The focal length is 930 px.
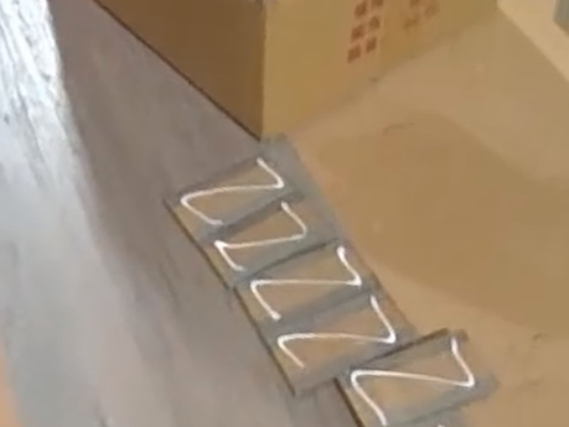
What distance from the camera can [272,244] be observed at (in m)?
0.597

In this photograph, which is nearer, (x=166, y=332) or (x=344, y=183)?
(x=166, y=332)

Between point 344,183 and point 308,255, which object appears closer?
point 308,255

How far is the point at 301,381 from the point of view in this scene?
1.795 ft

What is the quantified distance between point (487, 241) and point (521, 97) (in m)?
0.132

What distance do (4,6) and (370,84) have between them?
0.314 metres

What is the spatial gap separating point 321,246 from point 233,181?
8.0 cm

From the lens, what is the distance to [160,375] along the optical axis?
54.9 centimetres

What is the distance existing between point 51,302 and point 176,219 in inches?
3.94

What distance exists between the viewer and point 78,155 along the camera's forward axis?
649 mm

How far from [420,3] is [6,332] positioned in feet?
1.221

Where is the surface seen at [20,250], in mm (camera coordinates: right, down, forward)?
(-168, 24, 582)

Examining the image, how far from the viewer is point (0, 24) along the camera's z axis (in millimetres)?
739

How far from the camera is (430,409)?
1.765 ft

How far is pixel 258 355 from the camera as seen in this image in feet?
1.818

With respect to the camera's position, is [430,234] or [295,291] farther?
[430,234]

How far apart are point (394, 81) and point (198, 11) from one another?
0.529ft

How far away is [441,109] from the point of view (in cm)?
69.2

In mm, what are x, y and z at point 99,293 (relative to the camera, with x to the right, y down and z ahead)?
(-114, 50, 572)

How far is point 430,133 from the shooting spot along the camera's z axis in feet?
2.235

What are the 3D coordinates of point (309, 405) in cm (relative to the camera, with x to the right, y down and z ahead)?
(1.2, 10.6, 53.9)
